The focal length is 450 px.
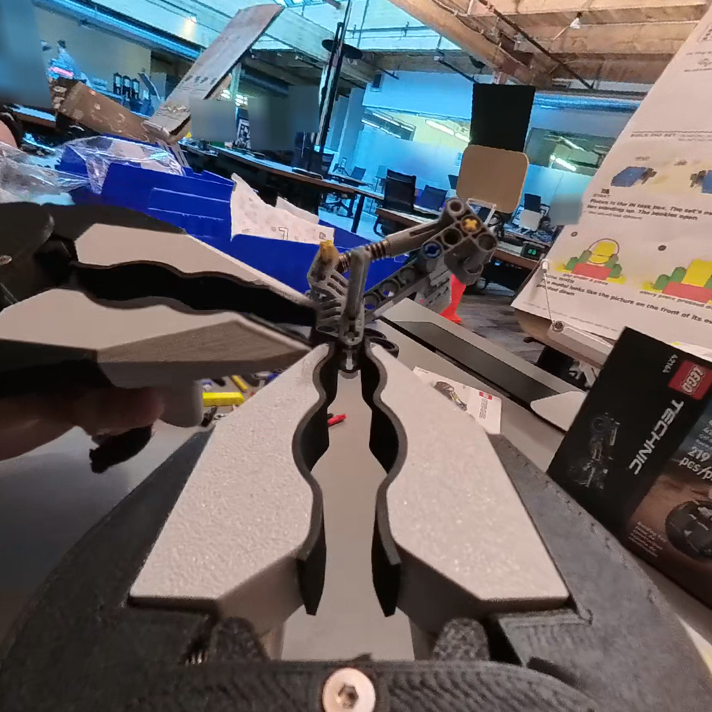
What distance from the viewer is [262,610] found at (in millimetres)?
66

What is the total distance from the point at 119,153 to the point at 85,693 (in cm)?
97.2

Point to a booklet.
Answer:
[467,402]

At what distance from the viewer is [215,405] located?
1.119 feet

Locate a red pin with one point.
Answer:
(336, 419)

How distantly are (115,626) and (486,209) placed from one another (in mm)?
2215

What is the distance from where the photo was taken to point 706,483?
28.1 centimetres

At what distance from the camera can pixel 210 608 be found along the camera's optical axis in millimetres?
60

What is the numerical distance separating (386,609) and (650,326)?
36.2 cm

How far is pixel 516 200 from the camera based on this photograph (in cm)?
195.4

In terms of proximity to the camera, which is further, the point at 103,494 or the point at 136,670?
the point at 103,494

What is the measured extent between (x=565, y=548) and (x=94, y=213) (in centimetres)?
20.0

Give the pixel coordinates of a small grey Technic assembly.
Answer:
(398, 267)

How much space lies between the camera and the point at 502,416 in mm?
476

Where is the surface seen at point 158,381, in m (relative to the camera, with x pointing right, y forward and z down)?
(-0.063, 0.141, 0.009)

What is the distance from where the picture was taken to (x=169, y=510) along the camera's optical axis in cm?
7.4

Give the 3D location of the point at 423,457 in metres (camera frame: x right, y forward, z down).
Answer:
(0.013, 0.087, 0.021)

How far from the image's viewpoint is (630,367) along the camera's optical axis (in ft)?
1.05
